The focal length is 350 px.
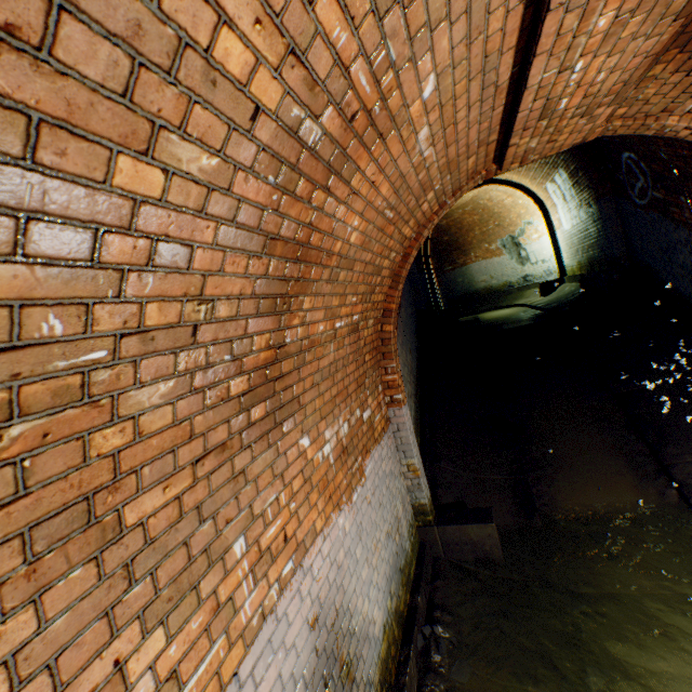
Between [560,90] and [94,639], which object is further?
[560,90]

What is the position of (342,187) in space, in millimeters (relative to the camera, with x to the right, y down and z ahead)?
(-20, -830, 1812)

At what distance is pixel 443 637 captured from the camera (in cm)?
341

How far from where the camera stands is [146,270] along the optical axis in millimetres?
992

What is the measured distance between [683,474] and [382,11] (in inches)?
233

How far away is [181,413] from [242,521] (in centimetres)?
69

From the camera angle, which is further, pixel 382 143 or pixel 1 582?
pixel 382 143

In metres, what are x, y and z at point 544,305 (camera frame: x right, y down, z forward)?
(5.80, -1.19, 10.12)

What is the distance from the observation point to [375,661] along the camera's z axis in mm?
2646

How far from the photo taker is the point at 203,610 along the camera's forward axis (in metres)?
1.37

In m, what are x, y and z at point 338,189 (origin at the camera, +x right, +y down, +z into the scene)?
(-0.04, -0.81, 1.80)

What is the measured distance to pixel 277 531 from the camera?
1.88 metres

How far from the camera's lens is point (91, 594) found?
997 mm

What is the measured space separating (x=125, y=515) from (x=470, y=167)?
3.72 metres

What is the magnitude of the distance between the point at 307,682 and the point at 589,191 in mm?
10449

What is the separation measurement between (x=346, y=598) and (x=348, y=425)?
1.25 metres

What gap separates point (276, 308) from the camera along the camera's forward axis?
177cm

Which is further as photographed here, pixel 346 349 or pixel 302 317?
pixel 346 349

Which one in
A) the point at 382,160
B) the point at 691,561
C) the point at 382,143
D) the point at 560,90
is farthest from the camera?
the point at 691,561

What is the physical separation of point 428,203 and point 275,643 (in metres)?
3.56

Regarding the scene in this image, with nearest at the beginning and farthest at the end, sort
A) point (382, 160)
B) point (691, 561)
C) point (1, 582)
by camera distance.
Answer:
point (1, 582) < point (382, 160) < point (691, 561)

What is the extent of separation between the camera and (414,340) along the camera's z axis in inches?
302

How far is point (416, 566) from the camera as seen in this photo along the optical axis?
4039 millimetres
